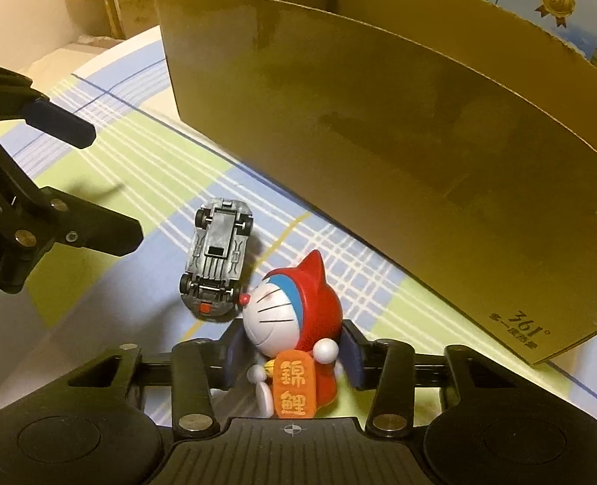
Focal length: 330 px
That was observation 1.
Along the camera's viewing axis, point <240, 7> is 134 mm out.
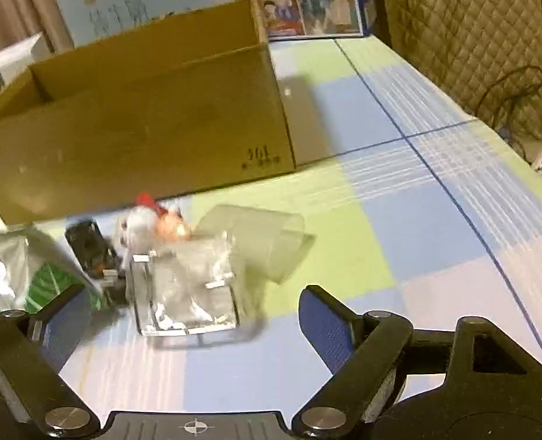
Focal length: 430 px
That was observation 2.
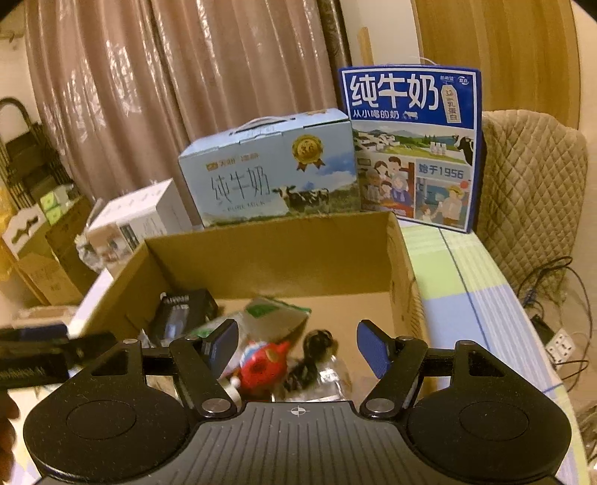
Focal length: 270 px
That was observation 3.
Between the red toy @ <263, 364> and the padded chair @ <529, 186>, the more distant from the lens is the padded chair.
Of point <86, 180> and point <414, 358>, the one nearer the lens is point <414, 358>.
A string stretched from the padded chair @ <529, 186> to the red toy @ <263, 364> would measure 618 mm.
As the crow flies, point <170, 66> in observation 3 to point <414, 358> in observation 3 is 1443 mm.
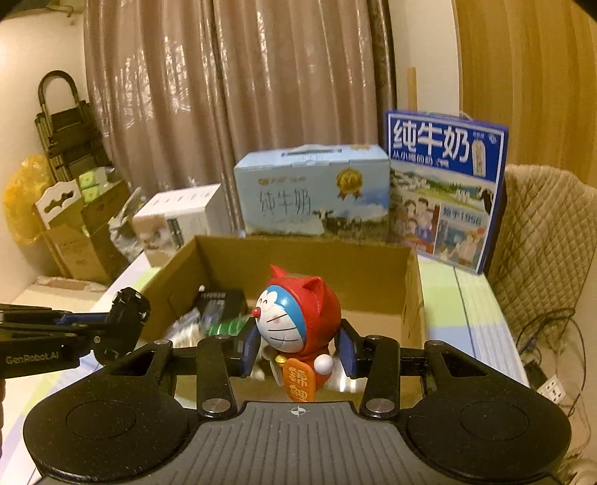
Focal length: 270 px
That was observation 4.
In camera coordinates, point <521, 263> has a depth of 497 mm.
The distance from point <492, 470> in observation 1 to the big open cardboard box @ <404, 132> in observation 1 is 123 mm.
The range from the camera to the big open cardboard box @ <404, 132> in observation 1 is 128 mm.
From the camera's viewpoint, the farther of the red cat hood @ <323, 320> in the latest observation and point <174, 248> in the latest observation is point <174, 248> in the latest observation.
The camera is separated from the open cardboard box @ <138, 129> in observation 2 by 370 mm.
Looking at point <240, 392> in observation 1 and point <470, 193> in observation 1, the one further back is point <240, 392> in observation 1.
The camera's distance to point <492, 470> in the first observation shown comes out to 39 mm.
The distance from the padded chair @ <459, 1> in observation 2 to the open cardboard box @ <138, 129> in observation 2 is 689 mm.
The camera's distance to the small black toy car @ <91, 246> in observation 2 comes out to 363 mm.
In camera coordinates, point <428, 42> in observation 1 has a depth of 265 mm.
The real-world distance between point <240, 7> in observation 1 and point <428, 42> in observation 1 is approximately 219 mm.
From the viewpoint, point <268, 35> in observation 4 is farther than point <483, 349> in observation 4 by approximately 691 mm.
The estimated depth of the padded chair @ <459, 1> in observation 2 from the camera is 715 mm.
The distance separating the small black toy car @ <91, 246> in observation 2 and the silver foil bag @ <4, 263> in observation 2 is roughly 86 mm.
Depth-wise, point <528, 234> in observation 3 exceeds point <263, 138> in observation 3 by 125 mm.
